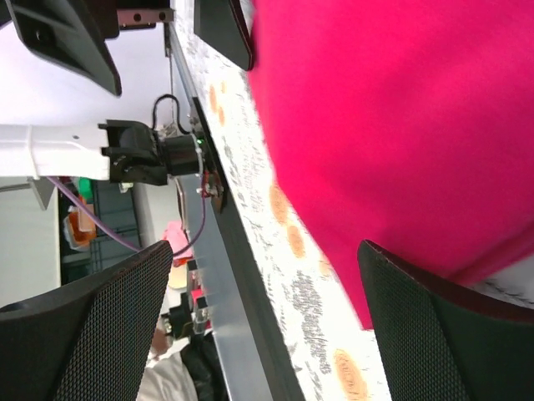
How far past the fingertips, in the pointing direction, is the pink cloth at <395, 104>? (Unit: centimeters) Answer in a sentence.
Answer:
The forward offset of the pink cloth at <395, 104> from the gripper's fingertips along the tool axis is 2.7 cm.
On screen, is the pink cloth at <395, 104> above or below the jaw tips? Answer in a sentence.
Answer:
In the photo, the pink cloth at <395, 104> is above the jaw tips.
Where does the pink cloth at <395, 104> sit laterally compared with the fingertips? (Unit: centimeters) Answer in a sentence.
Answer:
The side offset from the fingertips to the pink cloth at <395, 104> works out to 5.0 cm to the right.
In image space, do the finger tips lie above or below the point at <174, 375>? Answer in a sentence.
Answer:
In the image, the finger tips are above the point at <174, 375>.
